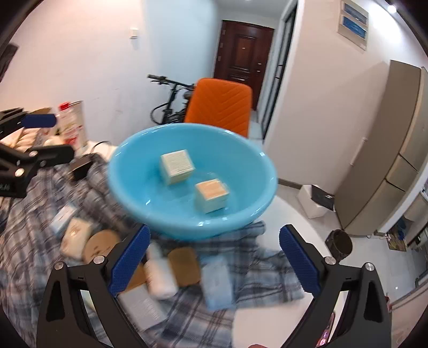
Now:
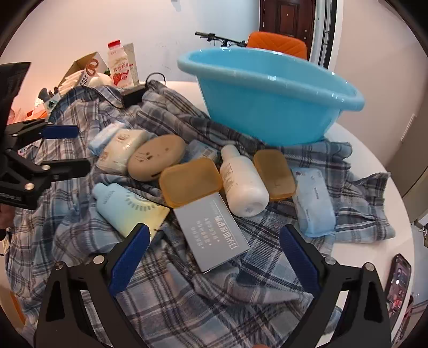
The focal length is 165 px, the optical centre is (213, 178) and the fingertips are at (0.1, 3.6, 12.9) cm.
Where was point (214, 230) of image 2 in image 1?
[144, 308]
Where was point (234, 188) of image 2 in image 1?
[153, 284]
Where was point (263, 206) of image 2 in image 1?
[174, 293]
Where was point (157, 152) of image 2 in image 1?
[102, 248]
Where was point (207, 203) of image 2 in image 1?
[138, 291]
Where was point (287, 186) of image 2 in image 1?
[193, 277]
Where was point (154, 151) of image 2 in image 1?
[100, 246]
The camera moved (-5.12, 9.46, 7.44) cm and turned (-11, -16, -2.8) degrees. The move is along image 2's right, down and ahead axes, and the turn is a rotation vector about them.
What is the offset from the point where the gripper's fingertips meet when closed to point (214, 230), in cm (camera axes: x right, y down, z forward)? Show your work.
In image 1: (144, 308)
Lens distortion: too large to triangulate
Depth: about 13.6 cm
Right of the camera = (x - centre x) * depth / focal length = (214 - 213) * 13.6 / 165 = 0.1 cm
Down from the camera = (y - centre y) * depth / focal length = (230 - 178) * 13.6 / 165 = 4.3 cm
From the fingertips = (right, down, depth) - fingertips = (0.1, 4.3, 13.6) - (0.1, 3.6, 12.9) = (0.0, 0.7, 0.7) cm
Between the fingers? yes
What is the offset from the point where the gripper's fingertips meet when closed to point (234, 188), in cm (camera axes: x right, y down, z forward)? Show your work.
In image 1: (153, 284)
Lens distortion: too large to triangulate
Depth: about 14.7 cm
Right of the camera = (x - centre x) * depth / focal length = (234 - 213) * 14.7 / 165 = 1.9 cm
Down from the camera = (y - centre y) * depth / focal length = (188 - 178) * 14.7 / 165 = 0.9 cm
From the fingertips = (right, down, depth) - fingertips = (1.9, 0.9, 14.7) - (0.1, 3.6, 12.9) = (1.8, -2.7, 1.8) cm
Between the fingers? no
